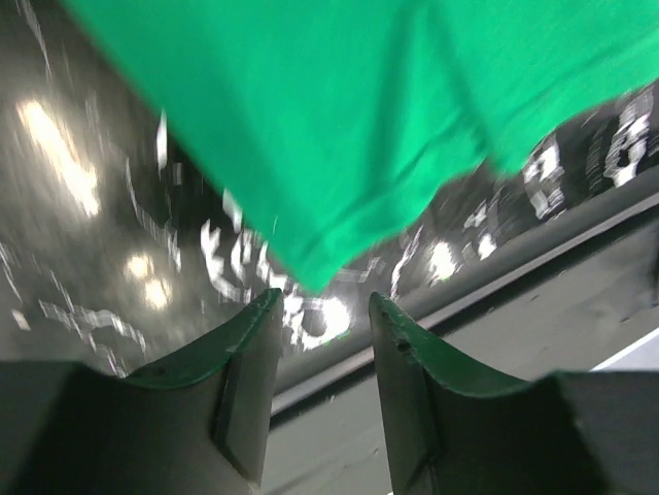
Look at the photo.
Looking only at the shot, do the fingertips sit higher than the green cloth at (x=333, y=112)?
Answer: no
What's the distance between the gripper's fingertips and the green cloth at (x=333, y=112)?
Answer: approx. 7.4 cm
